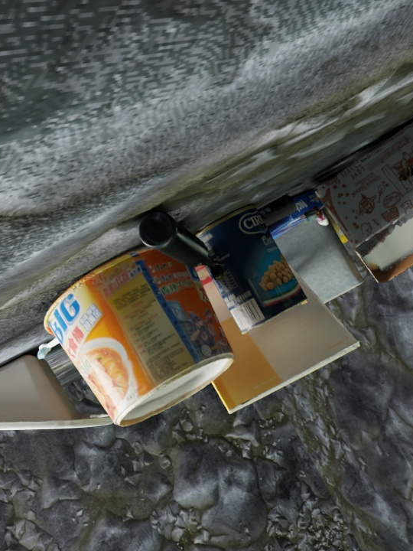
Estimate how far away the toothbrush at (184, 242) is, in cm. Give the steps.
Edges: (139, 223), (220, 266)
Physical size across the view ≈ 7.5 cm
Apparent size = √((220 − 139)² + (266 − 223)²) = 92 px
Focal length ≈ 700 px
Distance = focal length × physical size ÷ apparent size = 700 × 7.5 ÷ 92 = 57.1 cm
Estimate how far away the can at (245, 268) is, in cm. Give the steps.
Edges: (220, 218), (275, 316)
Physical size across the view ≈ 11.3 cm
Apparent size = √((275 − 220)² + (316 − 218)²) = 112 px
Distance = focal length × physical size ÷ apparent size = 700 × 11.3 ÷ 112 = 70.6 cm
